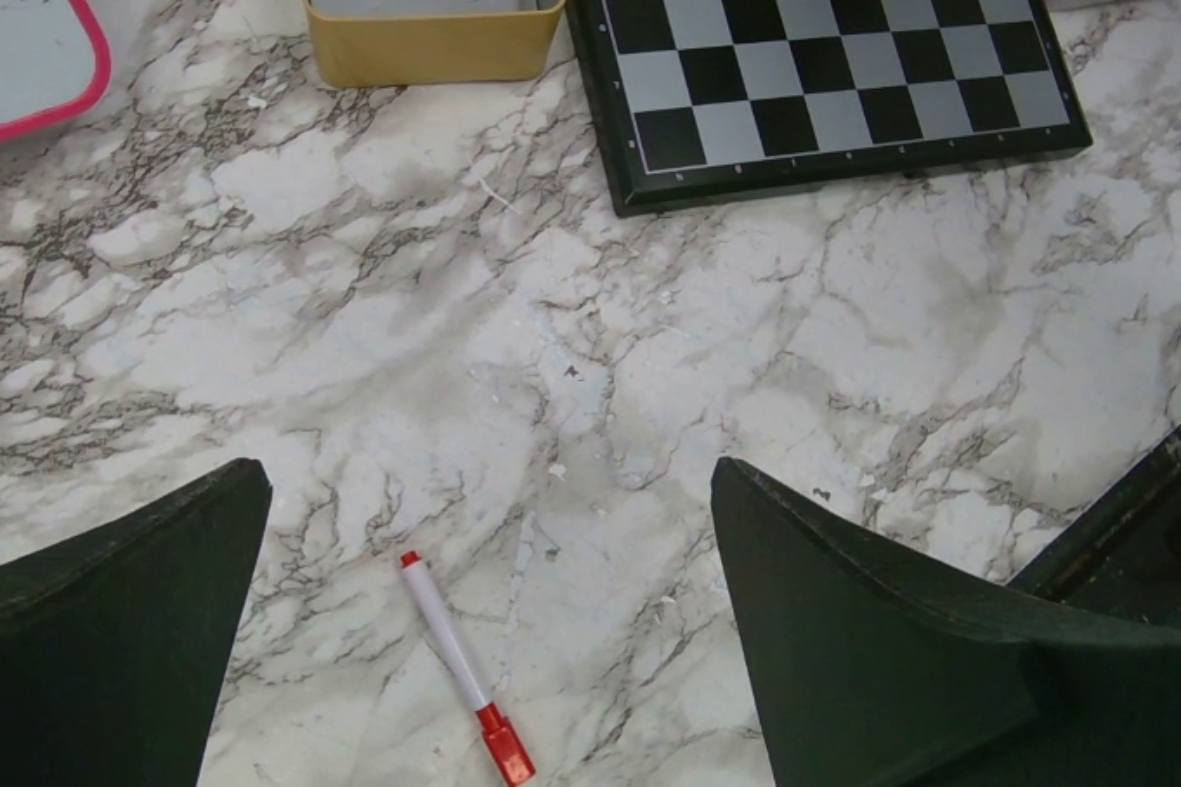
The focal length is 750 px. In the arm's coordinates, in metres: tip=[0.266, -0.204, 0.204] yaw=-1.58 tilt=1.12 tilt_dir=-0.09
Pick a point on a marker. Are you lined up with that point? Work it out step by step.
Marker: at (508, 753)
Going straight down, the gripper lands at: (434, 524)
Error right in the image ≈ 0.032 m
Error up in the image ≈ -0.093 m
Image right, in the arm's axes = (cos(yaw), sin(yaw)) = (cos(-1.58), sin(-1.58)) = (-0.009, -1.000)
Image up, in the arm's axes = (-sin(yaw), cos(yaw)) = (1.000, -0.009)
Move = error right × image right + error up × image up = 0.032 × (-0.009, -1.000) + (-0.093) × (1.000, -0.009) = (-0.093, -0.031) m
New position = tip + move = (0.266, -0.204) + (-0.093, -0.031) = (0.173, -0.235) m
Length of the move = √((-0.093)² + (-0.031)²) = 0.098 m
Lined up (within 0.02 m)? 0.098 ≥ 0.02, so no
